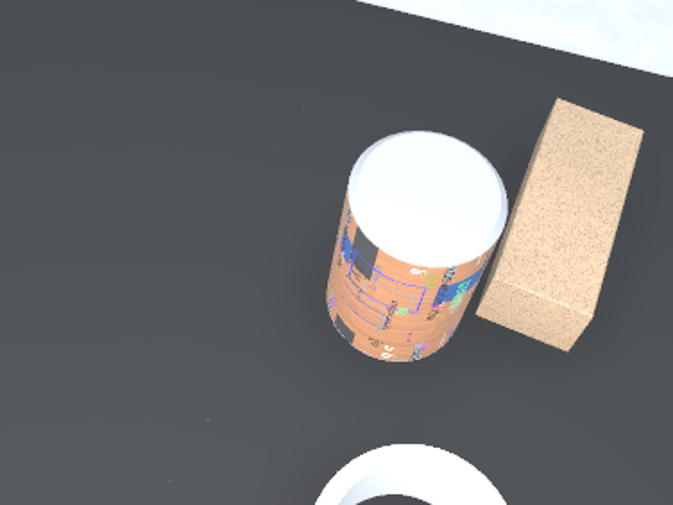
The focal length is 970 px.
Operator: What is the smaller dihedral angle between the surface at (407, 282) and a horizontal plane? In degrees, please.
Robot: 90 degrees
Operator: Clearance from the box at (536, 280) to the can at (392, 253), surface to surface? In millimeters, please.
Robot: 9 mm
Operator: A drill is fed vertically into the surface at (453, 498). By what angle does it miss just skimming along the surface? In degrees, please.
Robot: 0 degrees
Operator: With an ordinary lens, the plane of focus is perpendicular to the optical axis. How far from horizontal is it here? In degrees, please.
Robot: 31 degrees
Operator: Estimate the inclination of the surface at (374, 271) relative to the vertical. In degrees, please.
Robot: 0 degrees
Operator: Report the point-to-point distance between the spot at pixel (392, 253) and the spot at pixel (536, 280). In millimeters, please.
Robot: 109 mm
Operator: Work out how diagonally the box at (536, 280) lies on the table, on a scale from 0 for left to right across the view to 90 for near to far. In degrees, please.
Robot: 68 degrees
